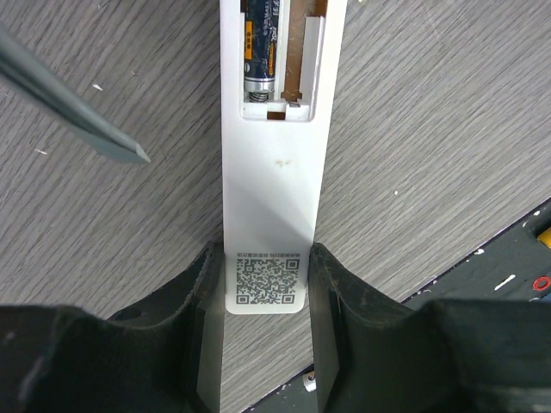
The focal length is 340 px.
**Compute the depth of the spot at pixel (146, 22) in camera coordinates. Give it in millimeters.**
109 millimeters

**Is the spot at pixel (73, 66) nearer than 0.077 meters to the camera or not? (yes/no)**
no

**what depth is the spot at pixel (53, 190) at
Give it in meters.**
0.13 meters

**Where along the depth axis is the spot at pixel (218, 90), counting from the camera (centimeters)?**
12 centimeters

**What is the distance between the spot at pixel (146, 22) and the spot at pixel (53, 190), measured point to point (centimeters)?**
7 centimeters

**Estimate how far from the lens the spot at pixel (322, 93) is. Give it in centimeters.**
10 centimeters

